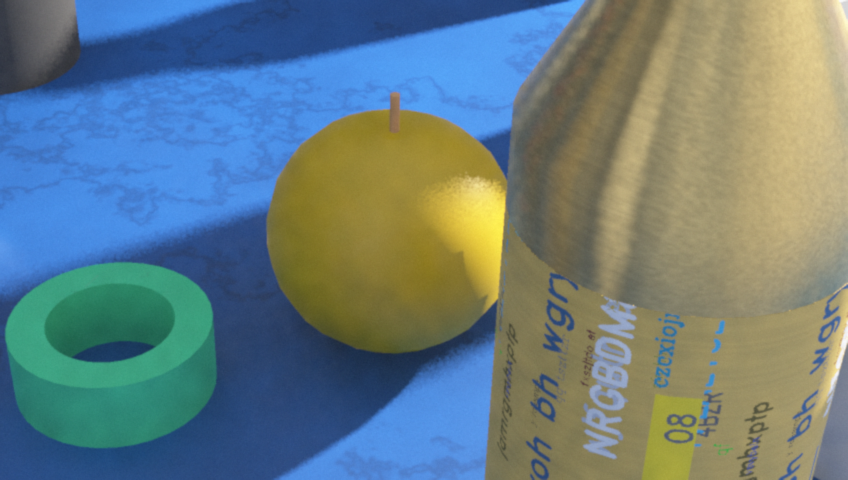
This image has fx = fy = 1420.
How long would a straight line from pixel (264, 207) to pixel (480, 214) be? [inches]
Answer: 4.1 inches
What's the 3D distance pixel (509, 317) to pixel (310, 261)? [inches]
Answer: 4.1 inches
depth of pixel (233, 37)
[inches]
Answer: 20.7 inches
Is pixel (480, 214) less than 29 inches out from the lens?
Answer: yes
